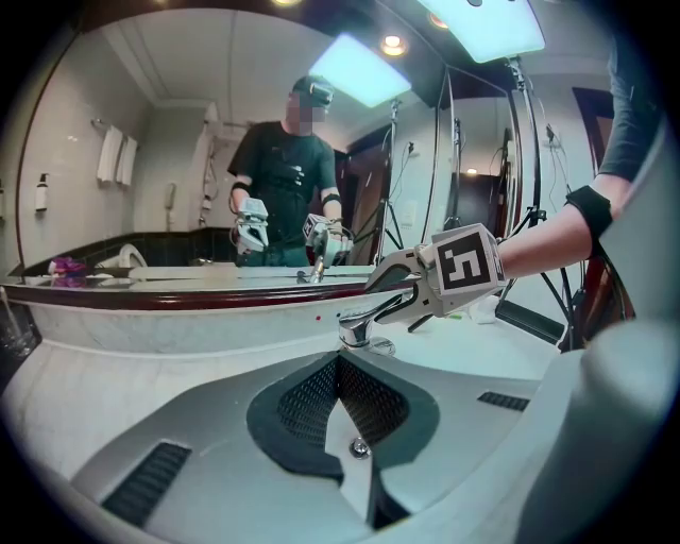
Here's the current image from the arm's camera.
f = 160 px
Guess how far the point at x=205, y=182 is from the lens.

I'd say 1.423 meters.

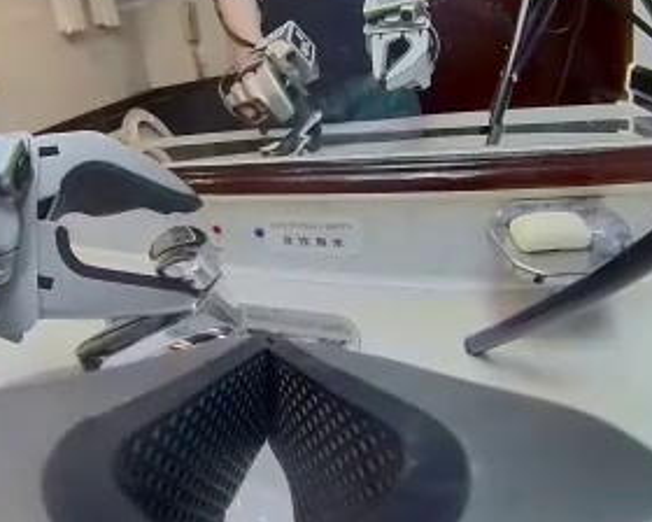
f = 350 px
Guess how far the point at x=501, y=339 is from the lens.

I'd say 0.244 meters.

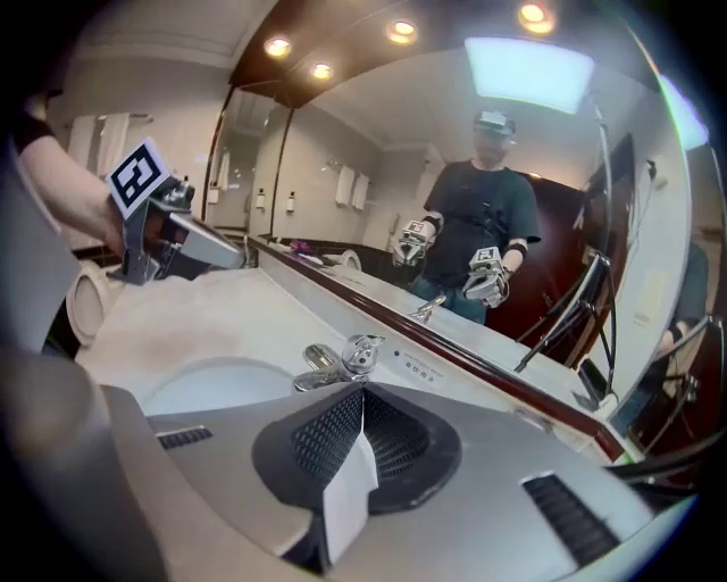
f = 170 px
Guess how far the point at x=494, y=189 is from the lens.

I'd say 0.572 meters.

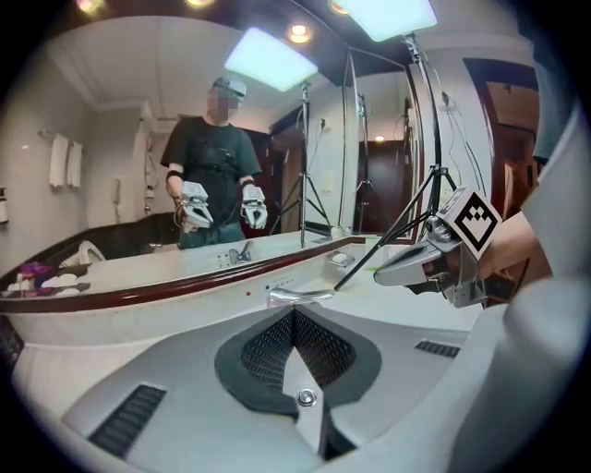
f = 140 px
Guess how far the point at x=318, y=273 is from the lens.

I'd say 0.480 meters.

